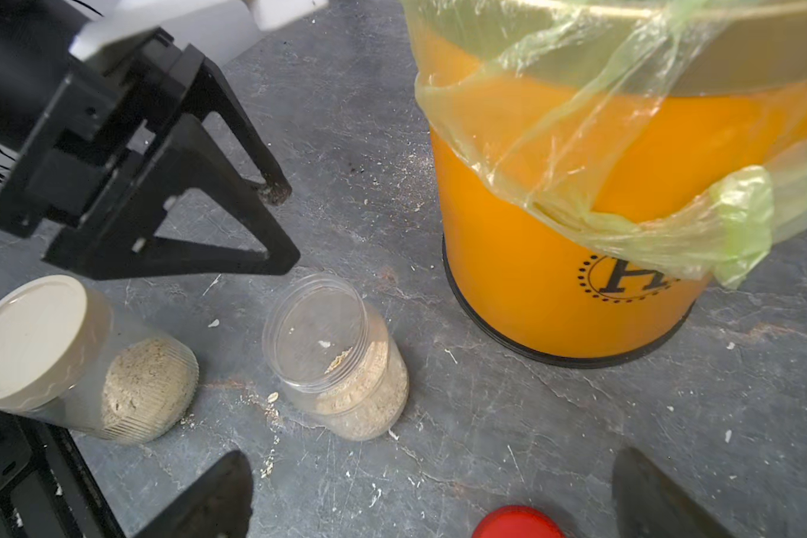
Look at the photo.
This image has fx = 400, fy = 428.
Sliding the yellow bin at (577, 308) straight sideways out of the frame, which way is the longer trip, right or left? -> left
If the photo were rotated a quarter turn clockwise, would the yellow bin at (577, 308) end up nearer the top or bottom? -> bottom
